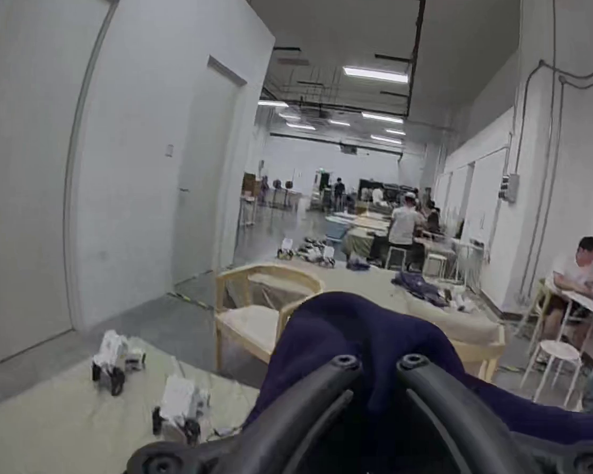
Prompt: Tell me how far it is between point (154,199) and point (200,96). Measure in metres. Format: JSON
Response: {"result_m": 1.07}

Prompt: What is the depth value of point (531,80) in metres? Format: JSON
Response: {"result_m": 2.76}

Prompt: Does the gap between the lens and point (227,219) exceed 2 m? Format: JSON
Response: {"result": true}

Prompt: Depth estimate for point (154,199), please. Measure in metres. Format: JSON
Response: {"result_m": 2.46}

